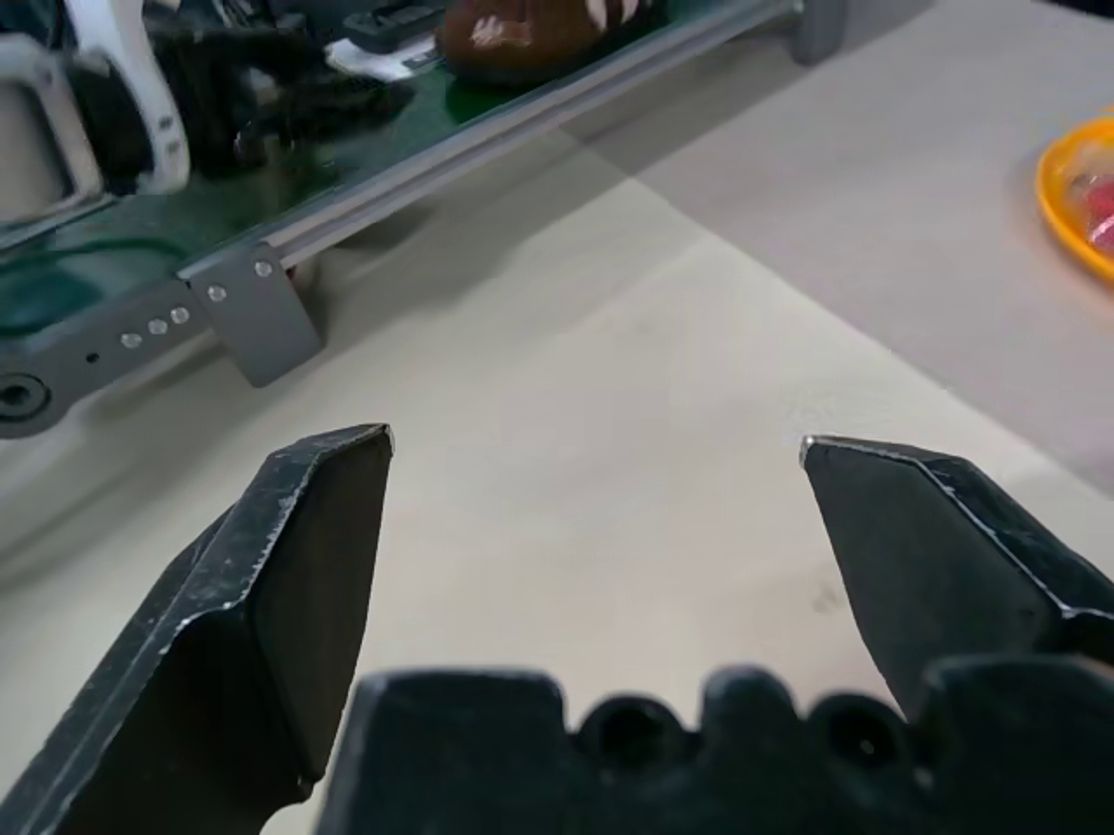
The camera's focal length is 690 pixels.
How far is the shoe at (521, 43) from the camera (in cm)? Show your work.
True size ≈ 10.4 cm
Edges: (439, 43), (627, 43)
Apparent size = 627 − 439 = 188 px
Depth = focal length × true size ÷ apparent size = 690 × 10.4 ÷ 188 = 38.2 cm
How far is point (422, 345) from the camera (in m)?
0.353
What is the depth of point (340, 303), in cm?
38.1
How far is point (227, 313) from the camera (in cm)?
30.5
